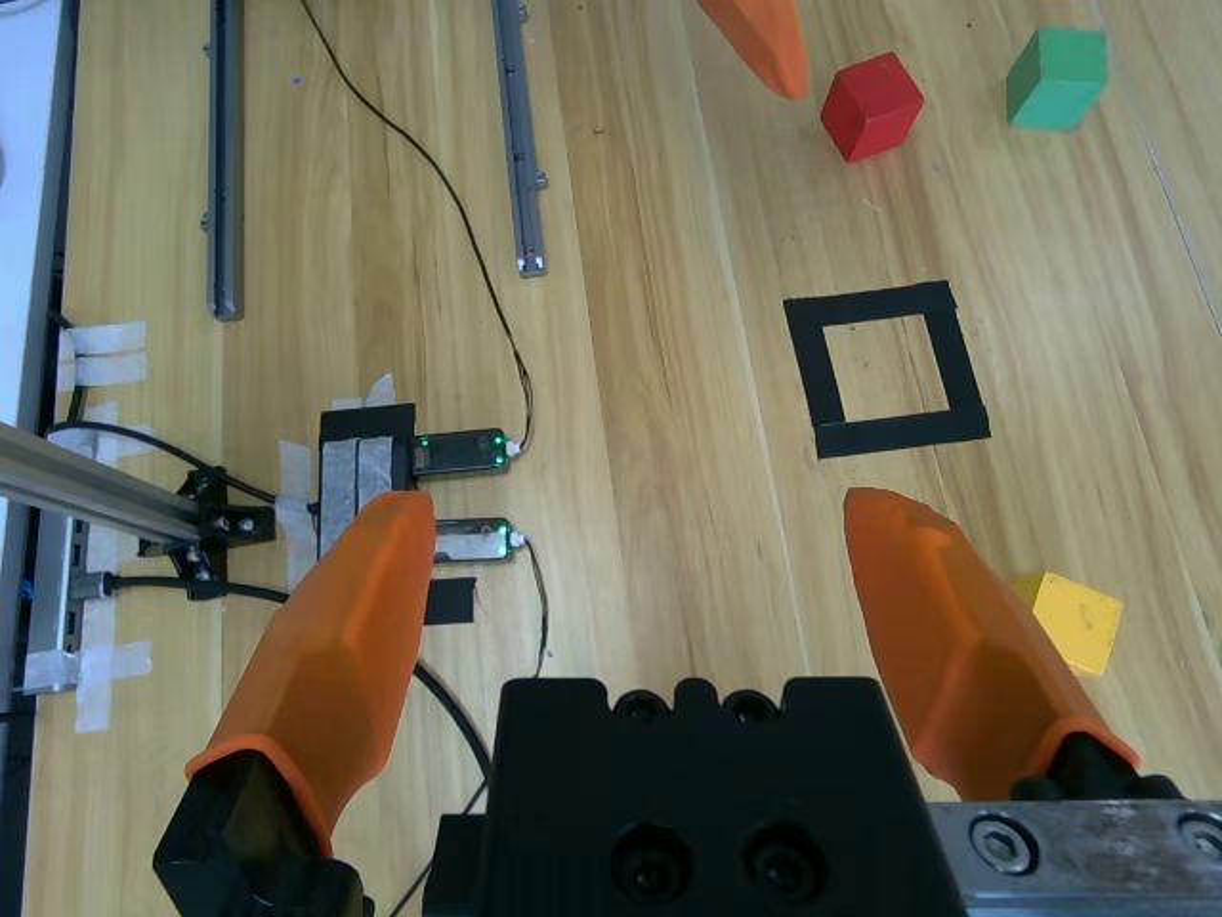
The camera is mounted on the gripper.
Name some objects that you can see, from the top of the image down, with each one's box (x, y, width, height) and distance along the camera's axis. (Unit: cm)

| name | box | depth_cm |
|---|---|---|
| metal rail | [202, 0, 42, 321] | 45.8 |
| metal rail | [493, 0, 55, 277] | 46.5 |
| green cube | [1006, 29, 101, 101] | 44.6 |
| red cube | [821, 52, 103, 110] | 44.3 |
| black square tape outline | [785, 281, 206, 177] | 43.4 |
| metal rail | [0, 424, 200, 119] | 28.1 |
| small black electronic device | [411, 430, 99, 48] | 42.0 |
| small black electronic device | [433, 518, 88, 46] | 40.8 |
| yellow cube | [1014, 573, 109, 103] | 36.5 |

